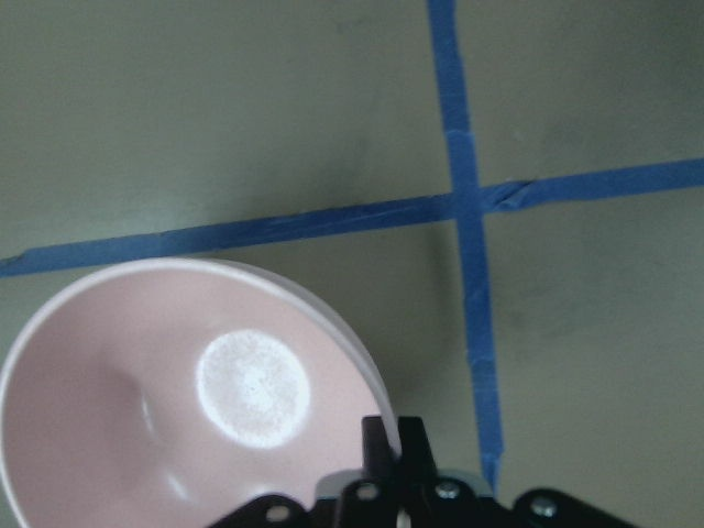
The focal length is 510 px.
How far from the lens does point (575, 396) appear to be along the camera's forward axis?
19.7 centimetres

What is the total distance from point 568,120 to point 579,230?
1.56 inches

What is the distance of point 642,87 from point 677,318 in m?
0.09

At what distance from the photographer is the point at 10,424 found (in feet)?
0.50

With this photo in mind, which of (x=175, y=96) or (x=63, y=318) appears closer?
(x=63, y=318)

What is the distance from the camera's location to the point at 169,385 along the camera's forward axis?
0.641 feet

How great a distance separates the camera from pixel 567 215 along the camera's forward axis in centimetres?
18.6

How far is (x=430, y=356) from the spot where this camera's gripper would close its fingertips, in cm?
4.7

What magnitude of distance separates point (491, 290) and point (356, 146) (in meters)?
0.07

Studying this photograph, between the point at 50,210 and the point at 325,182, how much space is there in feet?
0.35

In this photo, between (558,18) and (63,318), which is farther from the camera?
(558,18)

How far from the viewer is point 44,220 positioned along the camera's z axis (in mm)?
197

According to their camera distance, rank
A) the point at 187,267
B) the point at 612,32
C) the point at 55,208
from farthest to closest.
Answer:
the point at 55,208 > the point at 612,32 > the point at 187,267

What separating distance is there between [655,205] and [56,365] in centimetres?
21.0

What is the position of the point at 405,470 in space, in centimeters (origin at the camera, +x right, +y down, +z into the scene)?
(1.3, 5.1, 12.7)

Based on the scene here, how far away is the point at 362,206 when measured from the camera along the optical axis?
190 mm

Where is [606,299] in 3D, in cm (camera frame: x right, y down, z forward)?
(9.4, 1.3, 19.0)

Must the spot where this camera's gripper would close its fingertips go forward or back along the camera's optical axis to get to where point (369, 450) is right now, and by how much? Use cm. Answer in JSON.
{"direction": "back", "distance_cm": 2.4}

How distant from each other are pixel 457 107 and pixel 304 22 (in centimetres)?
6.2

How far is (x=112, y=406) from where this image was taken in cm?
18.4

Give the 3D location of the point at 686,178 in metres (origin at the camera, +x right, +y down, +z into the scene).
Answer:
(0.119, -0.031, 0.181)

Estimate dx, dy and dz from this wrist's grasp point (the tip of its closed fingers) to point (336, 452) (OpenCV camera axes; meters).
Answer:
(-0.019, 0.012, 0.029)

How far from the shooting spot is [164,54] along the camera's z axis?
0.18 metres

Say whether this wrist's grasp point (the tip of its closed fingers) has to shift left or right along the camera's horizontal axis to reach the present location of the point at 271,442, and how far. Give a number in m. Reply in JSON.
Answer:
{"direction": "left", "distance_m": 0.045}

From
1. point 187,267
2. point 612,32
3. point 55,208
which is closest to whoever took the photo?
point 187,267

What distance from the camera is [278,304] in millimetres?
177

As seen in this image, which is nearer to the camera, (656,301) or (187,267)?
(187,267)
